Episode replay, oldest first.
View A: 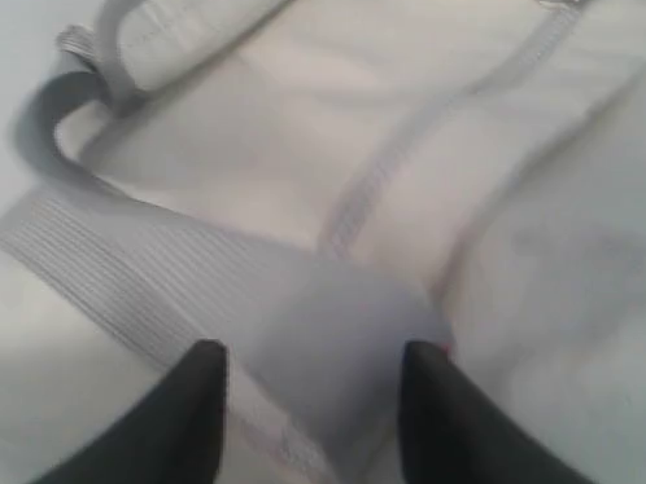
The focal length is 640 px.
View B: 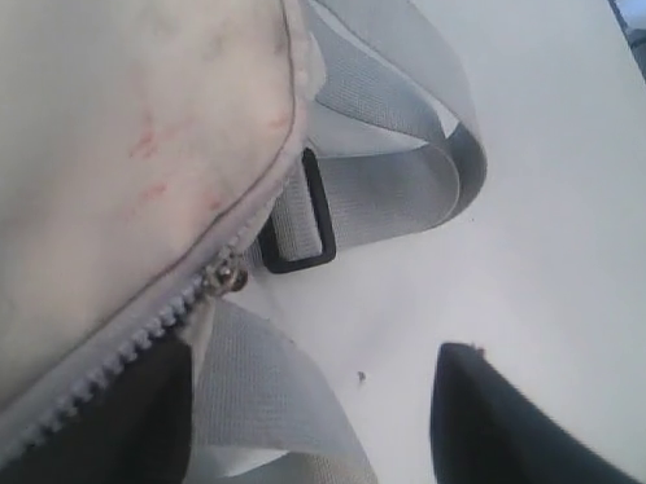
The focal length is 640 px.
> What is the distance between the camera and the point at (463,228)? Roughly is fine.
about 31 centimetres
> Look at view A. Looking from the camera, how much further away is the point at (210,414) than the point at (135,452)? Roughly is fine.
about 2 centimetres
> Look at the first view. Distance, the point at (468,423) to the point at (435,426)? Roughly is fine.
about 1 centimetre
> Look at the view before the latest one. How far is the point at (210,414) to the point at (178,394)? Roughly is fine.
about 1 centimetre
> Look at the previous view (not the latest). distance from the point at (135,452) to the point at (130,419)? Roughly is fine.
about 1 centimetre
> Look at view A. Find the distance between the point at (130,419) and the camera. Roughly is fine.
about 9 centimetres
